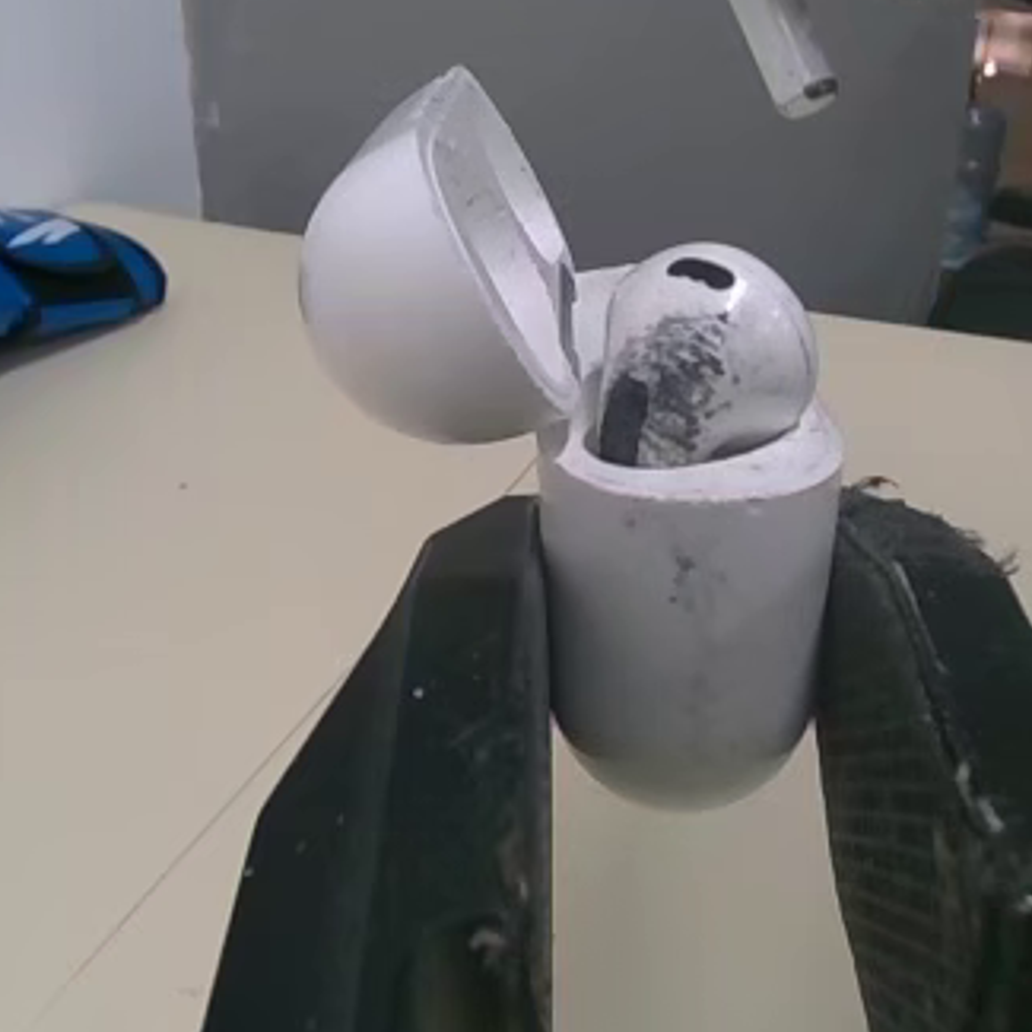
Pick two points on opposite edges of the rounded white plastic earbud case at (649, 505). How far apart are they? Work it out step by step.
Actual size ≈ 5.0 cm
Edges: (394, 114), (799, 734)
Size in the image = √((799 - 394)² + (734 - 114)²) = 741 px
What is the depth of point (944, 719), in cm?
6.5
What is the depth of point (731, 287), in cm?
8.0
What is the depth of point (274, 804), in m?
0.07
